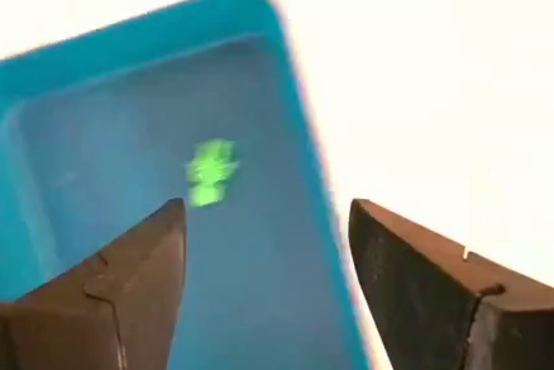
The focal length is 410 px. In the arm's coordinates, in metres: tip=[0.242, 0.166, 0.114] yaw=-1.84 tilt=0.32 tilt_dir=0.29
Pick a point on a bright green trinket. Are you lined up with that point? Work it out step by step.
Bright green trinket: pixel (210, 172)
Spot straight below the gripper: (292, 158)
Gap right in the picture: about -0.045 m
Gap up in the picture: about -0.008 m
Picture right, in the arm's axes = (cos(yaw), sin(yaw)) = (cos(-1.84), sin(-1.84)) = (-0.266, -0.964)
Picture up, in the arm's axes = (-sin(yaw), cos(yaw)) = (0.964, -0.266)
Move = gap right * picture right + gap up * picture up = -0.045 * (-0.266, -0.964) + (-0.008) * (0.964, -0.266) = (0.004, 0.046) m
New position = tip + move = (0.242, 0.166) + (0.004, 0.046) = (0.246, 0.212) m
Distance to move = sqrt(0.004^2 + 0.046^2) = 0.046 m
Lined up (within 0.02 m)? 0.046 >= 0.02, so no
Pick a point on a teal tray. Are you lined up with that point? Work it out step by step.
Teal tray: pixel (76, 183)
Spot straight below the gripper: (292, 158)
Gap right in the picture: about -0.128 m
Gap up in the picture: about -0.017 m
Picture right, in the arm's axes = (cos(yaw), sin(yaw)) = (cos(-1.84), sin(-1.84)) = (-0.266, -0.964)
Picture up, in the arm's axes = (-sin(yaw), cos(yaw)) = (0.964, -0.266)
Move = gap right * picture right + gap up * picture up = -0.128 * (-0.266, -0.964) + (-0.017) * (0.964, -0.266) = (0.018, 0.128) m
New position = tip + move = (0.242, 0.166) + (0.018, 0.128) = (0.260, 0.294) m
Distance to move = sqrt(0.018^2 + 0.128^2) = 0.129 m
Lined up (within 0.02 m)? 0.129 >= 0.02, so no
